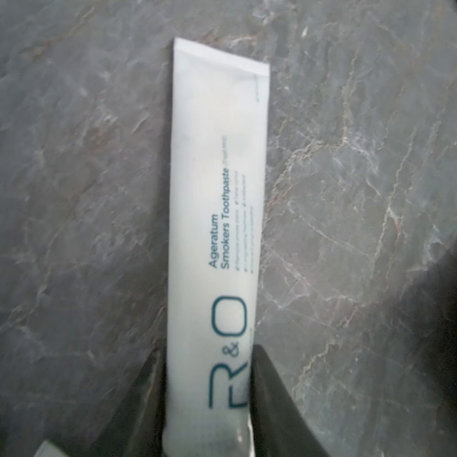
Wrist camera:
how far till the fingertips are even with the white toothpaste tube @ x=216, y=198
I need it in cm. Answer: About 2.4 cm
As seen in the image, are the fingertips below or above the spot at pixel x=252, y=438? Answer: Above
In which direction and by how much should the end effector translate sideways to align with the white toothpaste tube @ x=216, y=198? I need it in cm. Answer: Right 0.5 cm
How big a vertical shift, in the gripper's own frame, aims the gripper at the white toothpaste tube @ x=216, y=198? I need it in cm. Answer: Up 5.4 cm
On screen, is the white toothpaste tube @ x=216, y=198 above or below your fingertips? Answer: Above
